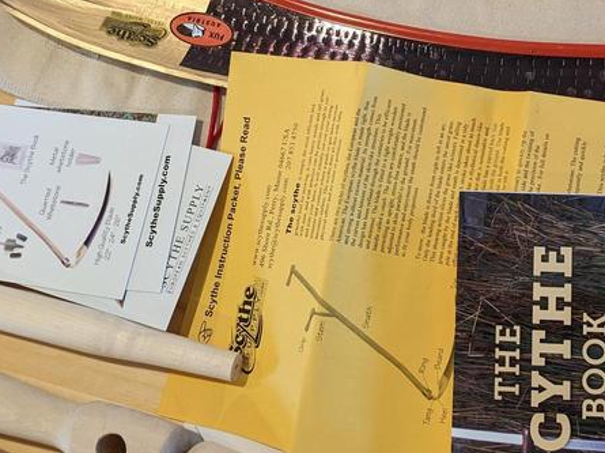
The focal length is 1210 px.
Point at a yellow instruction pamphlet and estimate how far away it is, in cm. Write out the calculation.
Pixel: (377, 242)
Endpoints: (181, 418), (552, 95)
Size in the image = sqrt((552 - 181)^2 + (418 - 95)^2) = 492 px
Actual size ≈ 28.7 cm
Distance from the camera = focal length * actual size / size in the image = 1210 * 28.7 / 492 = 70.6 cm
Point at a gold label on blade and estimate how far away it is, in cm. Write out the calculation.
Pixel: (133, 29)
Endpoints: (101, 23), (166, 36)
Size in the image = sqrt((166 - 101)^2 + (36 - 23)^2) = 66 px
Actual size ≈ 4.0 cm
Distance from the camera = focal length * actual size / size in the image = 1210 * 4.0 / 66 = 73.3 cm
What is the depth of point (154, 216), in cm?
72.3
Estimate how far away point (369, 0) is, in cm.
73.9
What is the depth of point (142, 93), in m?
0.744
